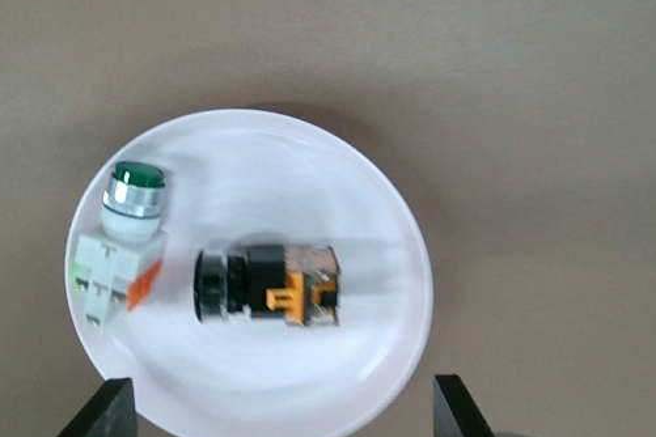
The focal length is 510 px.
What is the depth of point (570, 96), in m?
0.24
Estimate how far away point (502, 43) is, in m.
0.23
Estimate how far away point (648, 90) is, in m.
0.23
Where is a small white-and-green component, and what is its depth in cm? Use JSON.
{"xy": [119, 245], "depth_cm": 23.6}
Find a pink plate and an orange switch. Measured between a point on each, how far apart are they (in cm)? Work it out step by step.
Pink plate: pixel (328, 186), depth ≈ 25.3 cm
Orange switch: pixel (269, 284), depth ≈ 23.4 cm
Difference in the image plane ≈ 5.3 cm
Depth difference = 25.3 − 23.4 = 1.9 cm
Straight-line distance = √(difference in the image plane² + depth difference²) = √(5.3² + 1.9²) = 5.6 cm
